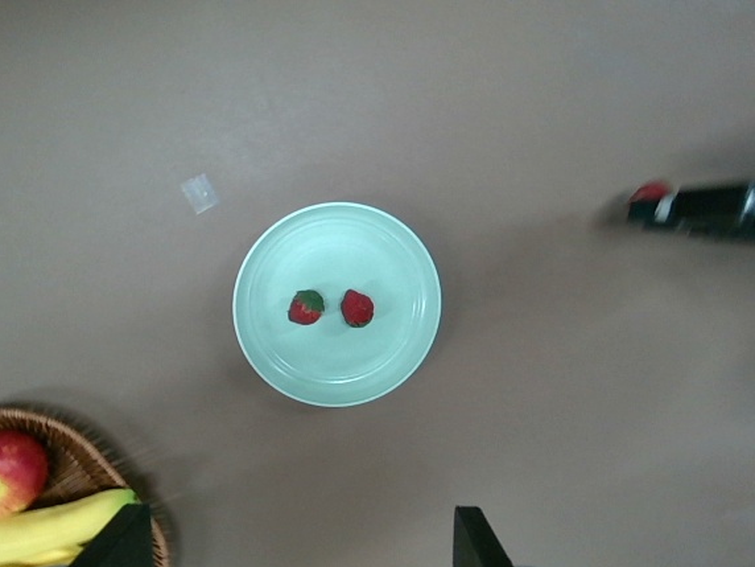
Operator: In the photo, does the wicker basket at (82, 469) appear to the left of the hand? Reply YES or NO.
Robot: YES
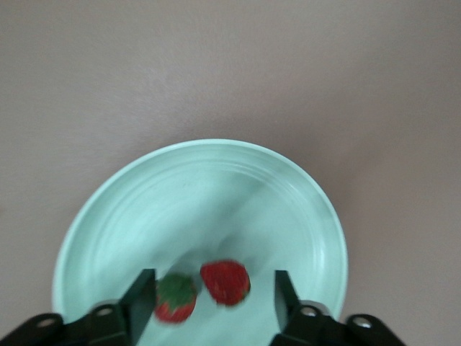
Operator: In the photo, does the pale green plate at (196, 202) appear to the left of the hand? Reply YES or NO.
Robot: YES
